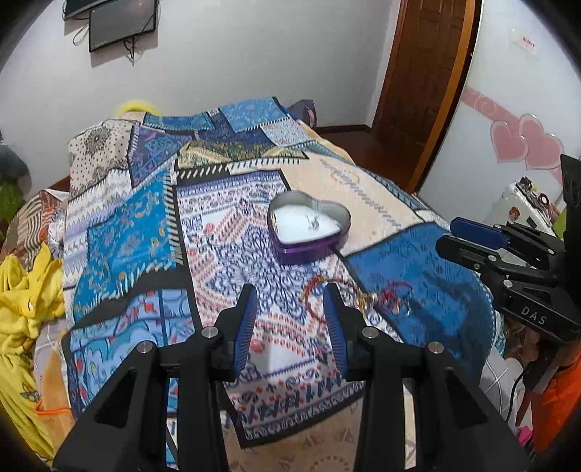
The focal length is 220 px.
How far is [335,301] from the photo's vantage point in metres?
0.098

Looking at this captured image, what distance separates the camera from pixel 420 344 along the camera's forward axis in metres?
0.176

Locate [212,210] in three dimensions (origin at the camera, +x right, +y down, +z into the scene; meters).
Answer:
(-0.104, -0.032, 0.284)

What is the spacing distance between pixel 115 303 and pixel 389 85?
7.484ft

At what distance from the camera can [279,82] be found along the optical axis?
130.5cm

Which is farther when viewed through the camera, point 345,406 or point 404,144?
point 404,144

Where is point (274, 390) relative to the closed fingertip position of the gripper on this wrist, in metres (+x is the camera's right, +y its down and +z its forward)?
(-0.012, 0.078, 0.002)

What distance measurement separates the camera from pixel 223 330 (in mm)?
79

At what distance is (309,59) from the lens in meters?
1.248

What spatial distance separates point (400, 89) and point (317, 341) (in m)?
2.125

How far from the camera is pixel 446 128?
866 millimetres

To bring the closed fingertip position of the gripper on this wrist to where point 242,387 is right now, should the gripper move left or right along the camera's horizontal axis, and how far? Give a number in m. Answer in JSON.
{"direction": "left", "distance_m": 0.035}

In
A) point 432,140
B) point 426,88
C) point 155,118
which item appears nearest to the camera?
point 155,118

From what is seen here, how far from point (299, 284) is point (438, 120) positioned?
3.859 feet

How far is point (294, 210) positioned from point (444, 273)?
0.693 ft

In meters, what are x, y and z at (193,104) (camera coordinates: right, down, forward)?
(-0.611, -0.810, 1.128)

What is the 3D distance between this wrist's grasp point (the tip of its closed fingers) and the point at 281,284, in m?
0.093

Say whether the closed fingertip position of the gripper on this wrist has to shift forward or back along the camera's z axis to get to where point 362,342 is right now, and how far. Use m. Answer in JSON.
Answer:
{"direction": "back", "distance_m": 0.061}

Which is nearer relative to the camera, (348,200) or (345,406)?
(345,406)

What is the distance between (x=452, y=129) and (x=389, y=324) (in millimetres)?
1175

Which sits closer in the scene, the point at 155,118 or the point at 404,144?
the point at 155,118

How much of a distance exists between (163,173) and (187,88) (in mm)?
1150

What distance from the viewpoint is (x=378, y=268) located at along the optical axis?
0.778 feet

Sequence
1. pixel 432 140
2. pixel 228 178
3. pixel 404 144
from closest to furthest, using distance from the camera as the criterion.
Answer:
1. pixel 228 178
2. pixel 432 140
3. pixel 404 144

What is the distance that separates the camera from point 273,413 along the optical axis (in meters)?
0.121

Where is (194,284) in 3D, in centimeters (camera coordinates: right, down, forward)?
(-9.4, 4.9, 19.8)

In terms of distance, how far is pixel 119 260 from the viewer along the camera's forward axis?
0.199 meters
